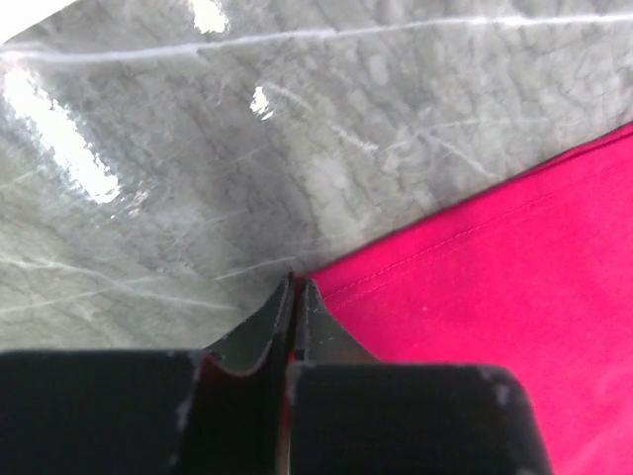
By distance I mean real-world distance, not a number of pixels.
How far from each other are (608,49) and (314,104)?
11.9cm

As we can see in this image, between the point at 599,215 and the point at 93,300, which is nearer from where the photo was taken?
the point at 93,300

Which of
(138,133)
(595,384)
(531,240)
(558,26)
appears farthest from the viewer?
(595,384)

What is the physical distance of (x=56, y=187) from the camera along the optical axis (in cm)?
11.9

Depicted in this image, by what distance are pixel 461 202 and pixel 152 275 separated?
0.123 m

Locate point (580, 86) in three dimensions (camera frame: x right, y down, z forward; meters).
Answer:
(0.105, -0.061, 0.151)

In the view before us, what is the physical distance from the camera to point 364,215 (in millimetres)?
149

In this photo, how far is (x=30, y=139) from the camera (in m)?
0.113

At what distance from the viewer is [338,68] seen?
0.415ft

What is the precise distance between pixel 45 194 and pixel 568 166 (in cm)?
19.6

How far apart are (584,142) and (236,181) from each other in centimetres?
14.5

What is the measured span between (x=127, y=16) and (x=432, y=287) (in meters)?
0.145

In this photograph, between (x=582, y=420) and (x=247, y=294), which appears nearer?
(x=247, y=294)

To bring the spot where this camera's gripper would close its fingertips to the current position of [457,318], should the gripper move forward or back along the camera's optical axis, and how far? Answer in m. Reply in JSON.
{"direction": "forward", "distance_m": 0.024}

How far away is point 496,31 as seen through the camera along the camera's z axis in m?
0.135

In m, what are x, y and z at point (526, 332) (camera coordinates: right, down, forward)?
(0.102, 0.044, 0.184)

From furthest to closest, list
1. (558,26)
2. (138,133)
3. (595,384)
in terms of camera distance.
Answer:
(595,384) → (558,26) → (138,133)

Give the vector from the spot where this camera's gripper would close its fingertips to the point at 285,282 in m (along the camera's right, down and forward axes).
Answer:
(-0.005, -0.003, -0.012)

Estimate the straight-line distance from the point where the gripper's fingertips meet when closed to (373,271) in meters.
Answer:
0.031

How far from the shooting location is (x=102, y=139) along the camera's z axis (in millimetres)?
118

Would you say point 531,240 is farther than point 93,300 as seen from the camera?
Yes

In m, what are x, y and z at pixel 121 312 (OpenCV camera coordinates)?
(-0.071, 0.026, 0.140)

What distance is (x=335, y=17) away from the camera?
0.121 metres

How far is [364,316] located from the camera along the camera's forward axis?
16.3 cm

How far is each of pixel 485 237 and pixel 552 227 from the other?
3.3cm

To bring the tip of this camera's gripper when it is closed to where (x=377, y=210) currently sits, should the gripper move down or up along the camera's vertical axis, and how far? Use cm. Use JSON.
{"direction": "up", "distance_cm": 2.9}

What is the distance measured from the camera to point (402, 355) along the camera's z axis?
0.569 ft
